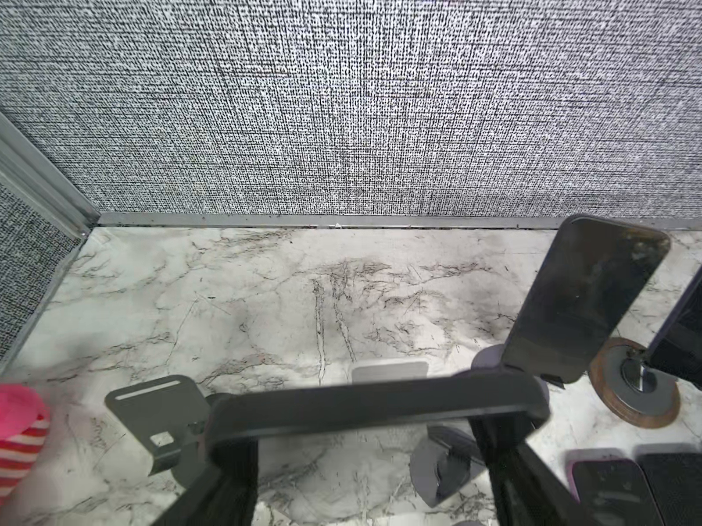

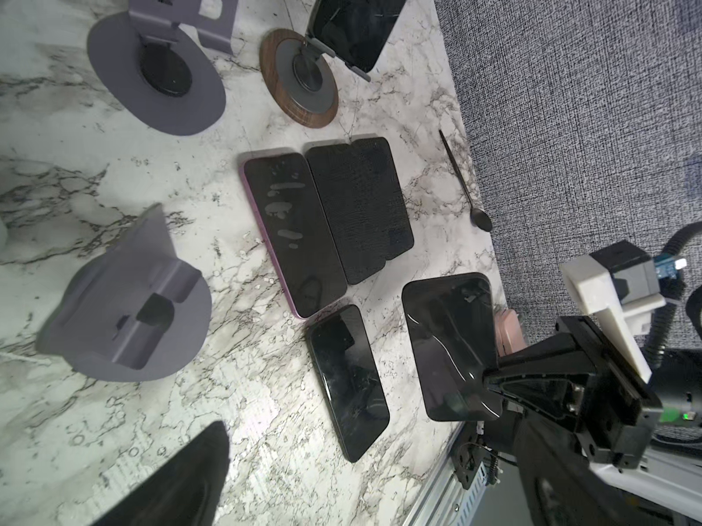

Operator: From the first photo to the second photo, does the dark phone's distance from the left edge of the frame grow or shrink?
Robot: shrink
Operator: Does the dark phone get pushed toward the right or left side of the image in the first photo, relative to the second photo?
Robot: right
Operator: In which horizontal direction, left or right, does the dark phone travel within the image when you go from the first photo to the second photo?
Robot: left
